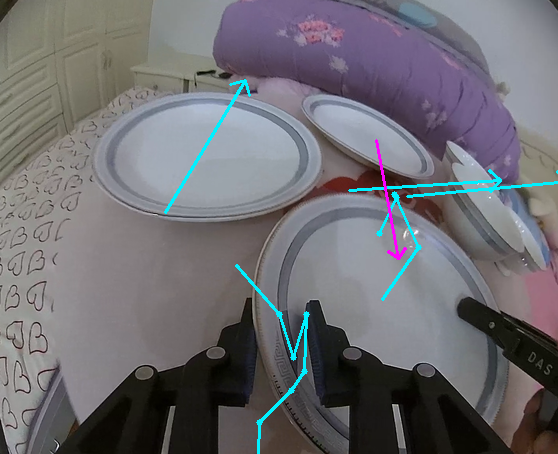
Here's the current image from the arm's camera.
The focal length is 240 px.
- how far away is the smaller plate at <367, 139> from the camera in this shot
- Roughly 321 mm from the viewpoint.
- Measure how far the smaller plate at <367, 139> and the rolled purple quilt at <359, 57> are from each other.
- Roughly 206 mm.
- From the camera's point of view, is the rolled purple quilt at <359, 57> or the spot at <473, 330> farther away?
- That would be the rolled purple quilt at <359, 57>.
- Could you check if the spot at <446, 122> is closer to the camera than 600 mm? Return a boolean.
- True
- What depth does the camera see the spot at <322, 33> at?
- Its depth is about 359 mm.
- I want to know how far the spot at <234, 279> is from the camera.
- It's 154 mm away.
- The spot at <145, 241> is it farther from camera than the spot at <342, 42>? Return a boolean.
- False
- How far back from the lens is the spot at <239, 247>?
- The camera is 169 mm from the spot at <239, 247>.
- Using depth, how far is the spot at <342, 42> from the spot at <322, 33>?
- About 43 mm apart.
